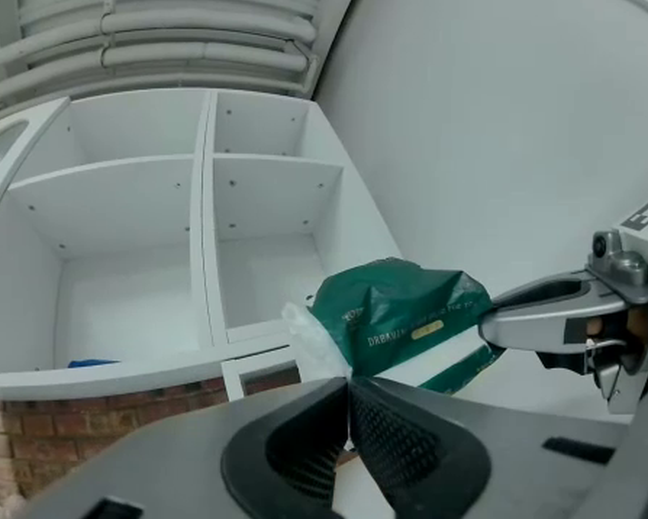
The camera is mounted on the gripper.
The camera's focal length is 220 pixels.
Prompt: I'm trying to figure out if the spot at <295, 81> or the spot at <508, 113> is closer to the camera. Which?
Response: The spot at <508, 113>.

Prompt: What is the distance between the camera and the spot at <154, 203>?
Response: Approximately 14.6 inches.

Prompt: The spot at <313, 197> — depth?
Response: Approximately 19.8 inches.

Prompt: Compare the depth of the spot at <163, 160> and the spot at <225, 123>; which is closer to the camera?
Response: The spot at <163, 160>.

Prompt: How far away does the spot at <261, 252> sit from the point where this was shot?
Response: Approximately 21.8 inches.

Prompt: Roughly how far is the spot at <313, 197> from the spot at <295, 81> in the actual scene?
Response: Approximately 38.9 inches.

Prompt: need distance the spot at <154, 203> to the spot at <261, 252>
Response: Approximately 10.5 inches.

